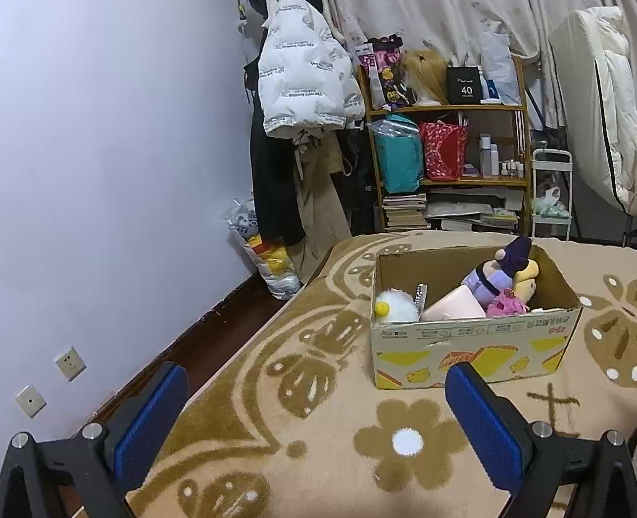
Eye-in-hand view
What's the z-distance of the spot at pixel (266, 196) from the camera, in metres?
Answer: 1.202 metres or so.
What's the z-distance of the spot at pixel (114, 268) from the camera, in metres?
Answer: 0.880 metres or so.
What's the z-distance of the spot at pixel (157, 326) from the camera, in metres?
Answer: 1.033 metres or so.
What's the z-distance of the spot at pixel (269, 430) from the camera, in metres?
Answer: 0.318 metres or so.
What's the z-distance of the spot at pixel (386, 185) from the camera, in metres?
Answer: 1.270 metres or so.
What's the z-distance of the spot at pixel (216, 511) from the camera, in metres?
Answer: 0.218 metres or so.
